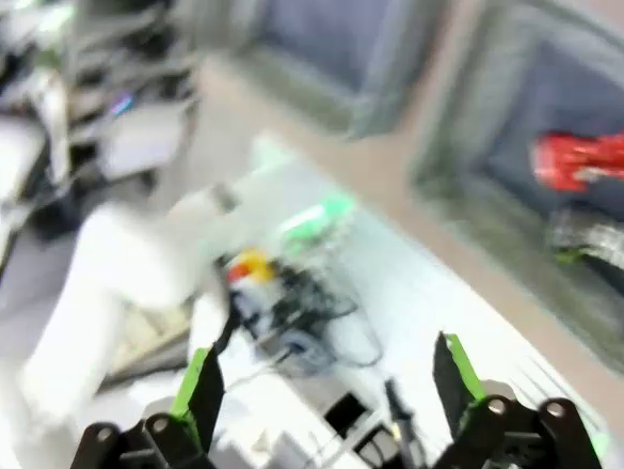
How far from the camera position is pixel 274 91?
42.6 cm

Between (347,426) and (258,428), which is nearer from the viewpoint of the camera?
(347,426)

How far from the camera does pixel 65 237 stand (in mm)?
3423

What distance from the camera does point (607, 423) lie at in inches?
12.64

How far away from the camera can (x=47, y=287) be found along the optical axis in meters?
3.05

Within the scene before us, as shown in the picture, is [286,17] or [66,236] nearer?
[286,17]

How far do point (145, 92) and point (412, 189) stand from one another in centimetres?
225.6

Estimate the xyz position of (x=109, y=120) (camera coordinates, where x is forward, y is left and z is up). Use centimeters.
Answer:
(197.0, 116.0, 66.2)

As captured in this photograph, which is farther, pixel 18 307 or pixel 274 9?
pixel 18 307

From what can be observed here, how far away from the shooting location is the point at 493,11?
0.25 m

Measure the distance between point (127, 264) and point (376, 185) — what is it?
0.33 metres

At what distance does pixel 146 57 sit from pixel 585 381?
2361mm

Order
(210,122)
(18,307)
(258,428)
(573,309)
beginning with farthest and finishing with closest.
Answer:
(18,307) → (210,122) → (258,428) → (573,309)

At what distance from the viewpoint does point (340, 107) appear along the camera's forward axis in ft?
1.43

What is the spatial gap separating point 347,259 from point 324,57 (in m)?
0.39

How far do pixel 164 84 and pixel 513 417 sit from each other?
2.51m

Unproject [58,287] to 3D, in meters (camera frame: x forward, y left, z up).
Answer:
(3.109, 2.389, -0.481)

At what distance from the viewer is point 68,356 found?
451 mm

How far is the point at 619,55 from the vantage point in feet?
0.73

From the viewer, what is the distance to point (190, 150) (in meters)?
2.48

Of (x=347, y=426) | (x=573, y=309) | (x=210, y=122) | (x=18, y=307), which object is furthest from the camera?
(x=18, y=307)

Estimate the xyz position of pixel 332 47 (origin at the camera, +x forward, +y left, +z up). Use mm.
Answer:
(425, -23, 220)

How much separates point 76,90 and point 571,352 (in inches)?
84.29
